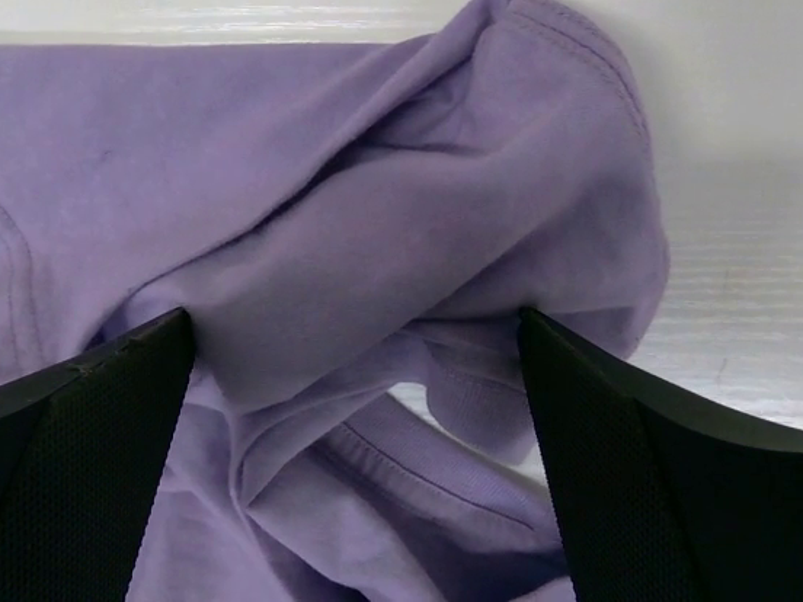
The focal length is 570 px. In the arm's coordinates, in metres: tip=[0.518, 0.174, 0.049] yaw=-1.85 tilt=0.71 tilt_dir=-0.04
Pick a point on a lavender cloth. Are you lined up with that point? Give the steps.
Lavender cloth: at (354, 210)
Spot straight below the gripper: (355, 322)
Gap right in the image ≈ 0.000 m
Gap up in the image ≈ 0.029 m
Image right, in the arm's axes = (cos(yaw), sin(yaw)) = (cos(-1.85), sin(-1.85)) = (-0.276, -0.961)
Image up, in the arm's axes = (-sin(yaw), cos(yaw)) = (0.961, -0.276)
Move = gap right × image right + gap up × image up = 0.000 × (-0.276, -0.961) + 0.029 × (0.961, -0.276) = (0.028, -0.008) m
New position = tip + move = (0.518, 0.174) + (0.028, -0.008) = (0.546, 0.166) m
Length of the move = √(0.028² + (-0.008)²) = 0.029 m
Lined up (within 0.02 m)? 0.029 ≥ 0.02, so no
